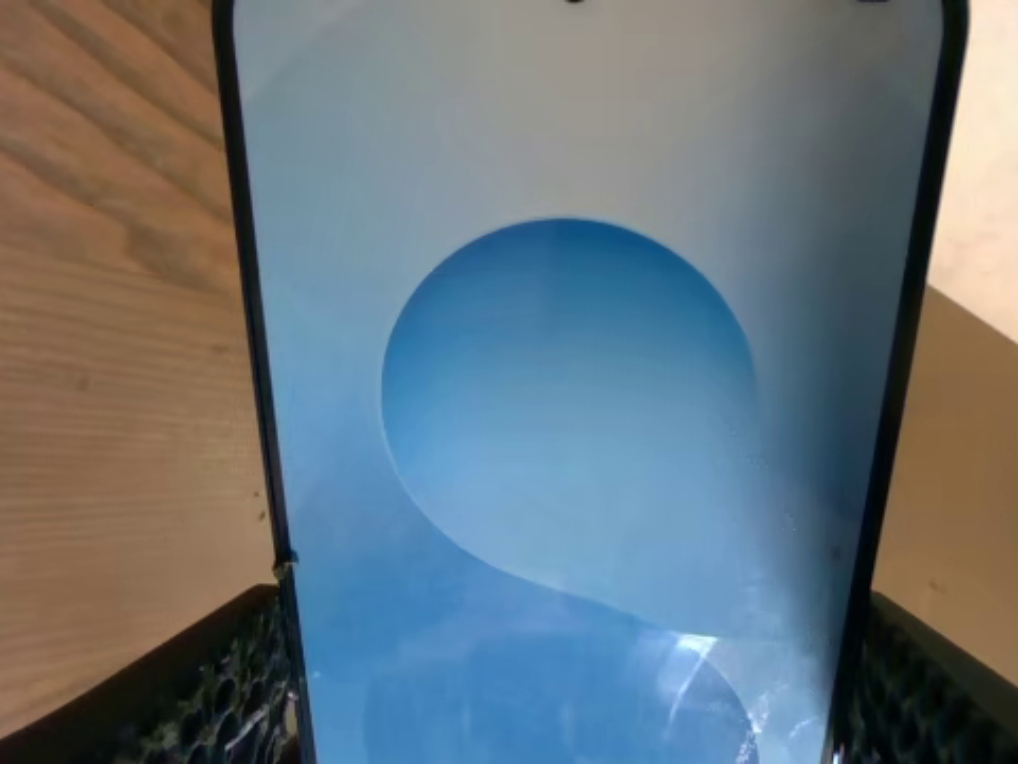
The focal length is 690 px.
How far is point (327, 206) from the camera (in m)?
0.076
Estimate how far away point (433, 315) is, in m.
0.079
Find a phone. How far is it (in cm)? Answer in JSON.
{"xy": [584, 200], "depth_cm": 7.4}
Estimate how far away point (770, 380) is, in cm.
7.8
